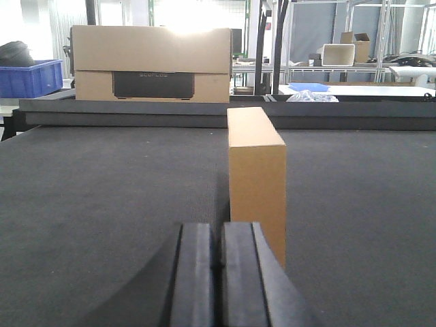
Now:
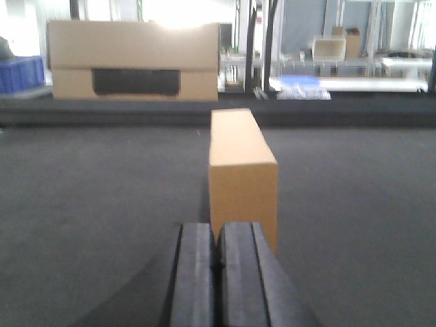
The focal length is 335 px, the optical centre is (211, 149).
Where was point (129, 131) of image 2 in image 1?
[146, 131]
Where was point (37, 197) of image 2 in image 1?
[68, 187]
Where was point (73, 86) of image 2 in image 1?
[95, 89]
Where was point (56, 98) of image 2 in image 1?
[79, 100]
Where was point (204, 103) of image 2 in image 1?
[217, 104]
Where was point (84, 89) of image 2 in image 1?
[104, 92]
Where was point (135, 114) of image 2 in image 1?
[152, 115]
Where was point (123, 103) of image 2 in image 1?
[141, 104]
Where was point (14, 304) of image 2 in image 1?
[59, 272]
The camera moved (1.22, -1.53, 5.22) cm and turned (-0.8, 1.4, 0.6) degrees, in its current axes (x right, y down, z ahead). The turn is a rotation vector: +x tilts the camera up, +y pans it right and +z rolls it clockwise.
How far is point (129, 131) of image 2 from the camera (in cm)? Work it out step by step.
Match in image 1: (146, 131)
Lens distortion: small
Without the rotation = (146, 131) rotated by (0.8, -1.4, -0.6) degrees = (137, 127)
Shift in x = 137 - 129 = 8 px, too small to triangulate
Depth ≈ 95.0 cm
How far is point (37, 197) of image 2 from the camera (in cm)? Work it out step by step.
Match in image 1: (68, 187)
Lens distortion: small
Without the rotation = (68, 187) rotated by (0.8, -1.4, -0.6) degrees = (59, 184)
Shift in x = 59 - 37 = 22 px
Pixels from centre = 59 - 211 = -152 px
Depth = (focal length × move right - pixels from centre × move ahead) / shift = (335 × 1.22 - (-152) × 5.22) / 22 = (408.7 - (-793.44)) / 22 = 1202.14 / 22 = 54.6 cm
